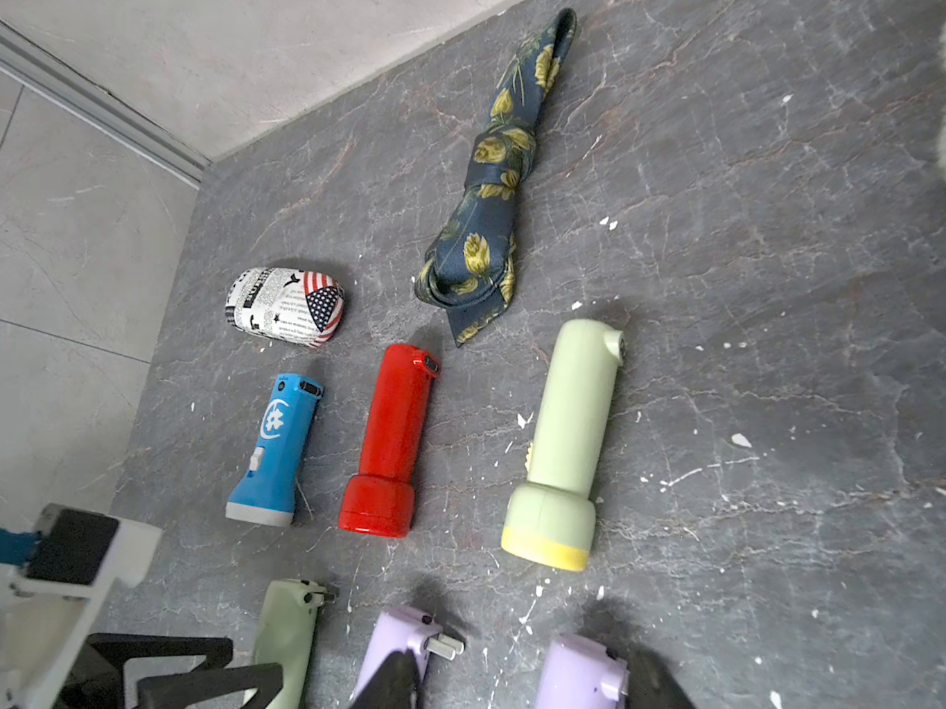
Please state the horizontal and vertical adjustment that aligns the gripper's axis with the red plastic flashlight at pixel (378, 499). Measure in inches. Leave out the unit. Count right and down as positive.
[-3.7, 3.5]
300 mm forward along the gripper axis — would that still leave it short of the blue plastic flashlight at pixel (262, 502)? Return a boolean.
false
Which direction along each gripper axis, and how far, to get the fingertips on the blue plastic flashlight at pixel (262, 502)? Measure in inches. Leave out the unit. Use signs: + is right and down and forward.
[-7.9, 5.1, 8.7]
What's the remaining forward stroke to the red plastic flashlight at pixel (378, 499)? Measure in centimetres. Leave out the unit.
17.2
